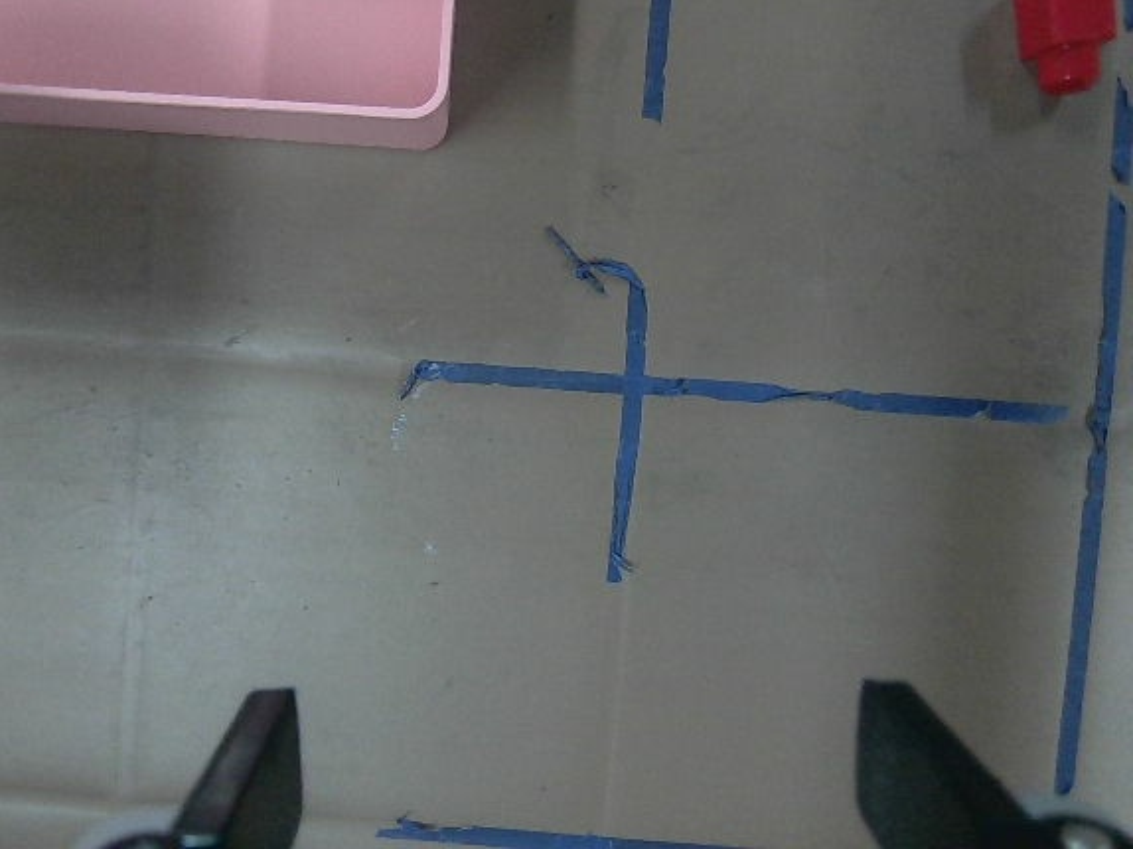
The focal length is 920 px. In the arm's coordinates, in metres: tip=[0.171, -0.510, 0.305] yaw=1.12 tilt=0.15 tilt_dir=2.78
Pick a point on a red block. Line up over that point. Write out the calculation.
Red block: pixel (1064, 4)
Spot straight below the gripper: (540, 509)
Error right in the picture: about 0.252 m
Error up in the picture: about 0.237 m
Picture right, in the arm's axes = (cos(yaw), sin(yaw)) = (cos(1.12), sin(1.12)) = (0.436, 0.900)
Picture up, in the arm's axes = (-sin(yaw), cos(yaw)) = (-0.900, 0.436)
Move = error right * picture right + error up * picture up = 0.252 * (0.436, 0.900) + 0.237 * (-0.900, 0.436) = (-0.103, 0.330) m
Goal = tip + move = (0.171, -0.510) + (-0.103, 0.330) = (0.068, -0.180) m
Length of the move = sqrt((-0.103)^2 + 0.330^2) = 0.346 m
Already lined up (within 0.02 m)? 0.346 >= 0.02, so no
